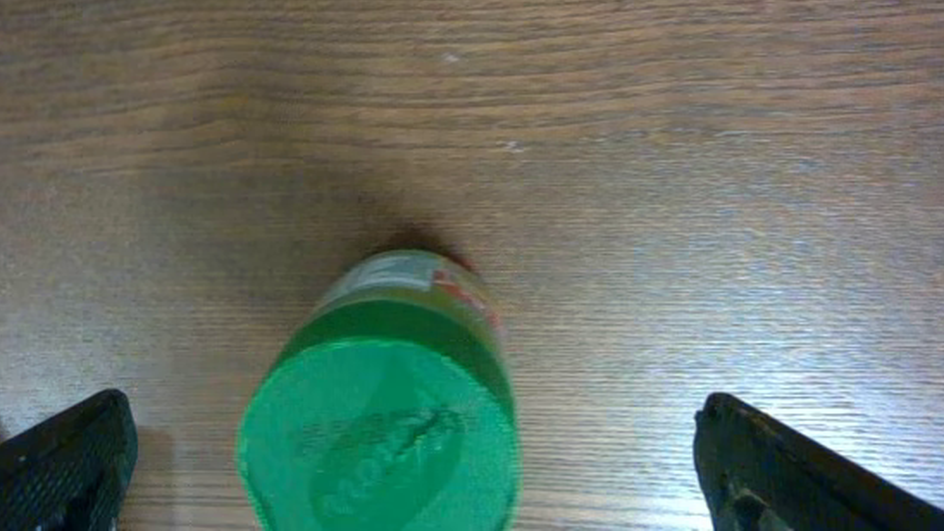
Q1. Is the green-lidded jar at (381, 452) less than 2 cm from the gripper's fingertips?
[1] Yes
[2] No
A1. 2

